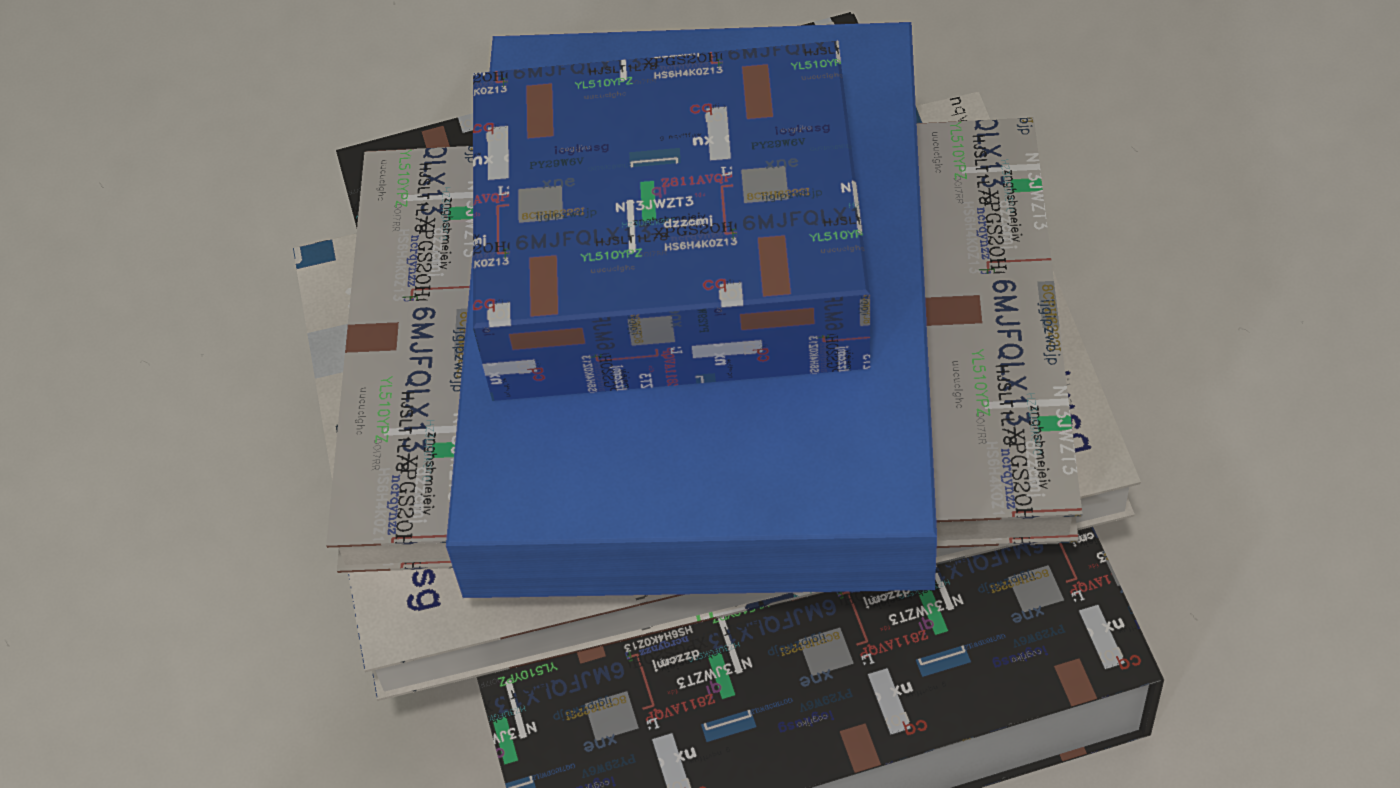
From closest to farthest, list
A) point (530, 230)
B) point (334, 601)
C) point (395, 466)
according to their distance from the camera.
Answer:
1. point (530, 230)
2. point (395, 466)
3. point (334, 601)

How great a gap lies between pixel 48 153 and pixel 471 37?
13.4 cm

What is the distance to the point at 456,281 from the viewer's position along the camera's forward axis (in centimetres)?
55.9

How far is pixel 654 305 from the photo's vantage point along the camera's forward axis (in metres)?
0.481

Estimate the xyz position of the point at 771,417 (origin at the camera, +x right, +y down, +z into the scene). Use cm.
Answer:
(1.6, 0.5, 49.9)

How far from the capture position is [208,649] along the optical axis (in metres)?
0.575

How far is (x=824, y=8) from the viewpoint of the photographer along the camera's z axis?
686mm

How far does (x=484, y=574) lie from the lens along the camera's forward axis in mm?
498

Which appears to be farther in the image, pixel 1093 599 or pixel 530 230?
pixel 1093 599

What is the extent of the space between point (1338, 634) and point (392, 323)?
9.86 inches

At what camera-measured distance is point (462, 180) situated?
577mm

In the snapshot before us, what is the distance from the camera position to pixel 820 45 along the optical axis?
1.706ft

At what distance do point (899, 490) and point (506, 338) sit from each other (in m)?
0.093

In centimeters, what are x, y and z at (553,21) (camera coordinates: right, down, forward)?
(-4.6, -11.6, 69.0)

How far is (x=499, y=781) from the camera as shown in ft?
1.801

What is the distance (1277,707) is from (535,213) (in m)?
0.221

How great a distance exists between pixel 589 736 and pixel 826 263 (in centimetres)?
12.7

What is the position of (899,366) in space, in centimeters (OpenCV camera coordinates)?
(4.6, -0.6, 50.5)

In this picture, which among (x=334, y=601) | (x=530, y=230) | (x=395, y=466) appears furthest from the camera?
(x=334, y=601)

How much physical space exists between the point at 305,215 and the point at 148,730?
16.7 cm

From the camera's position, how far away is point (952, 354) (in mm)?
537

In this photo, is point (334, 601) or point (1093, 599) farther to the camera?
point (334, 601)

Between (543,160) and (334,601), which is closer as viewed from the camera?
(543,160)
